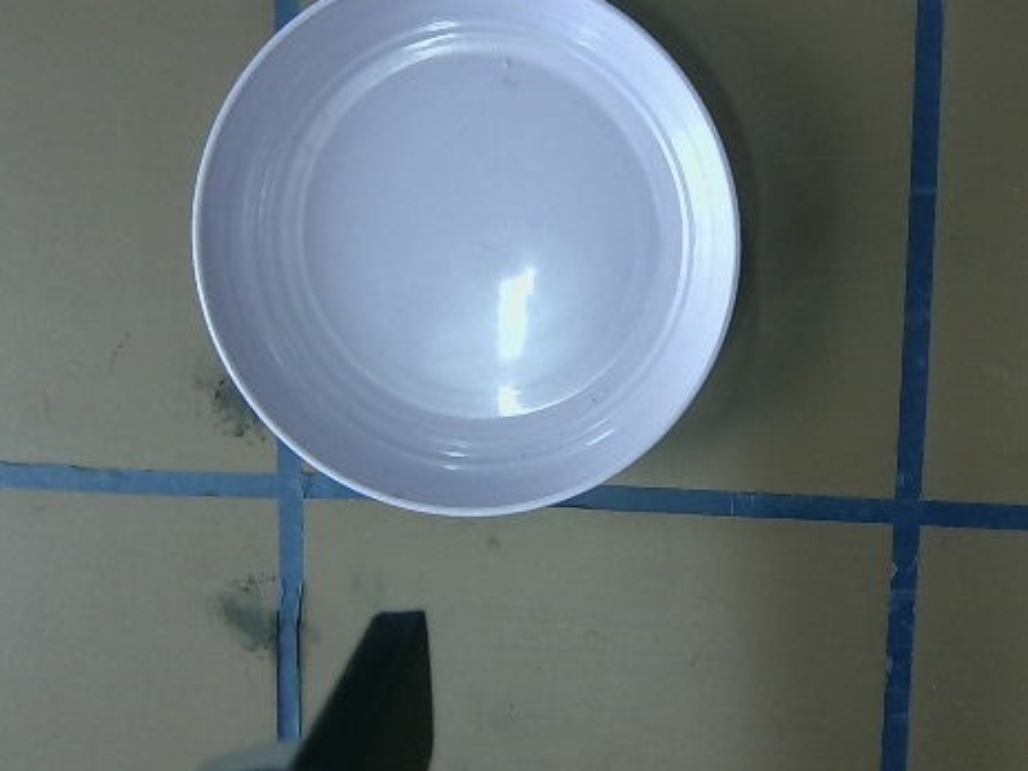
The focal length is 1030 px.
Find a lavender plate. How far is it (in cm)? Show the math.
Pixel: (466, 238)
Opposite edges: (193, 238), (738, 238)
Apparent span = 738 - 193 = 545 px
True span ≈ 20.0 cm
Depth = focal length × true span / apparent span = 1030 × 20.0 / 545 = 37.8 cm
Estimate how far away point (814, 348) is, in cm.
38.9
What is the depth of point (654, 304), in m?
0.387
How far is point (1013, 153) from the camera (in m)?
0.379
